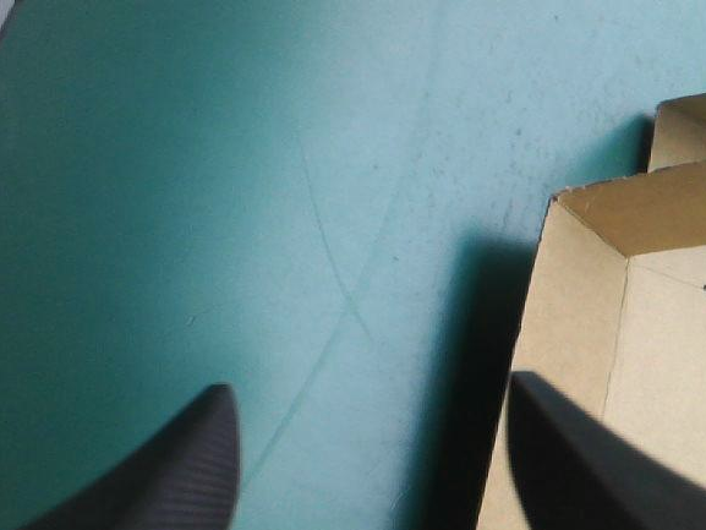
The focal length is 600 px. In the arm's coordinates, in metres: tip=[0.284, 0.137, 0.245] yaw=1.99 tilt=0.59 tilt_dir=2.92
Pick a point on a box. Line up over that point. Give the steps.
Box: pixel (663, 208)
Where the gripper would land: (227, 370)
Error right in the picture ≈ 0.202 m
Error up in the picture ≈ 0.073 m
Picture right, in the arm's axes = (cos(yaw), sin(yaw)) = (cos(1.99), sin(1.99)) = (-0.407, 0.913)
Picture up, in the arm's axes = (-sin(yaw), cos(yaw)) = (-0.913, -0.407)
Move = error right × picture right + error up × picture up = 0.202 × (-0.407, 0.913) + 0.073 × (-0.913, -0.407) = (-0.149, 0.155) m
New position = tip + move = (0.284, 0.137) + (-0.149, 0.155) = (0.135, 0.292) m
Distance to move = √((-0.149)² + 0.155²) = 0.215 m
Lined up already (within 0.02 m)? 0.215 ≥ 0.02, so no
